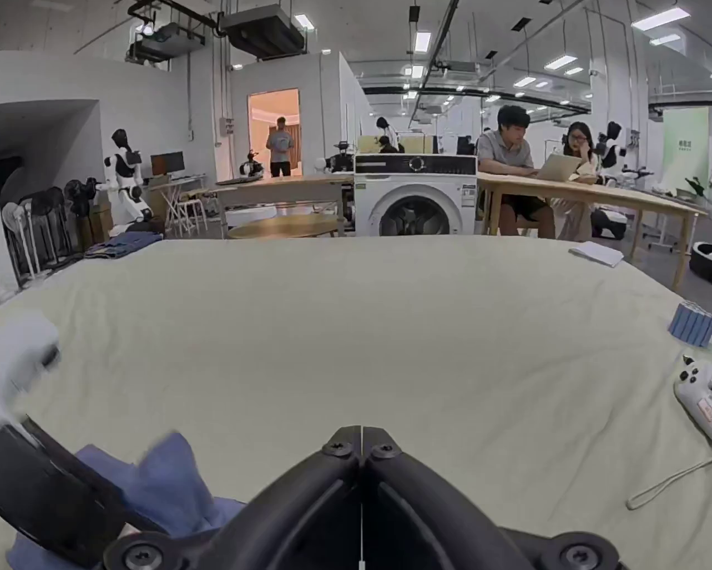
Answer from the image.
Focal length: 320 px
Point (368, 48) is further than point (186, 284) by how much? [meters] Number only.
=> 6.08
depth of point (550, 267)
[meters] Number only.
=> 0.71
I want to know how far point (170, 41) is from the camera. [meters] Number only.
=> 3.79
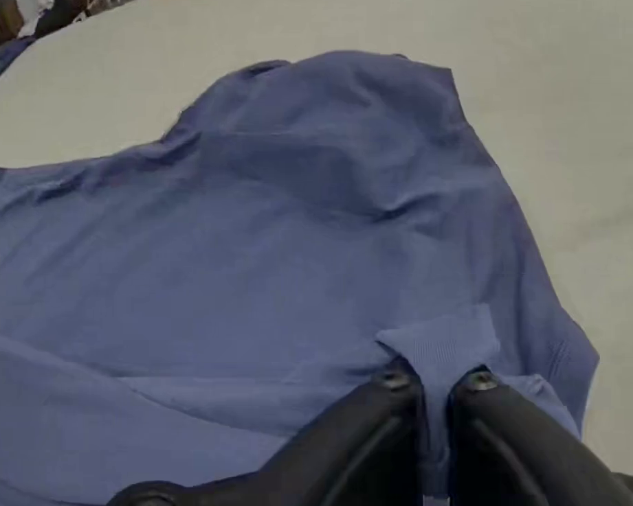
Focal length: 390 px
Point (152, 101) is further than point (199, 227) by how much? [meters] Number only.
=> 0.17
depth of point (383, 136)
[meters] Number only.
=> 0.22
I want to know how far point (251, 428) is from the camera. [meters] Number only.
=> 0.16
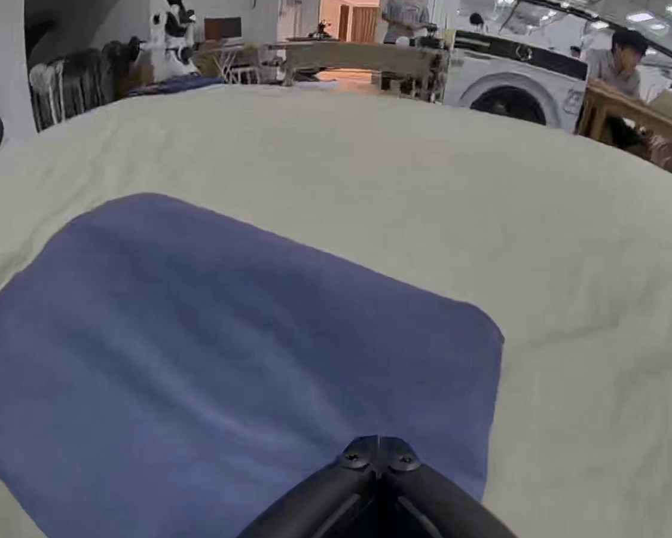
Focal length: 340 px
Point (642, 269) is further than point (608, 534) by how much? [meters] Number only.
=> 0.14
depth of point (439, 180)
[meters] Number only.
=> 0.33
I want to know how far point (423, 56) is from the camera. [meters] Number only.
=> 1.29
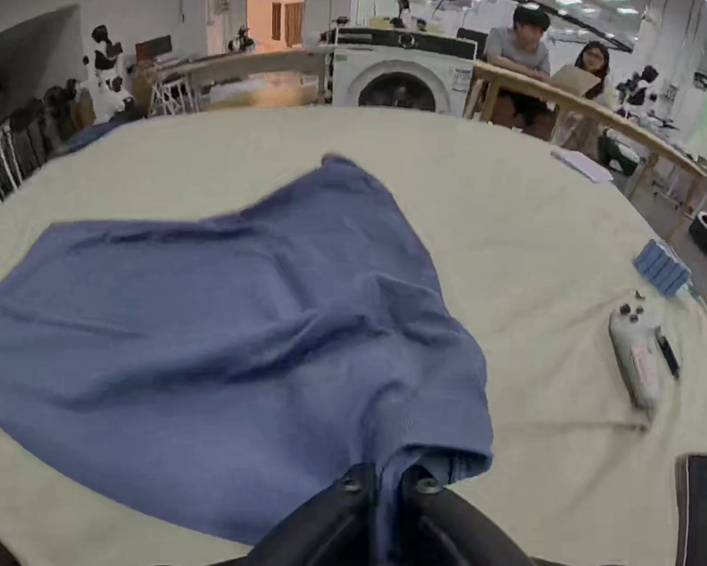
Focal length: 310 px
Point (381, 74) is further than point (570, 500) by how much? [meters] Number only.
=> 1.03
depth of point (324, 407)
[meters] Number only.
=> 0.17
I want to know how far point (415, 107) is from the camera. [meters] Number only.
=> 1.28
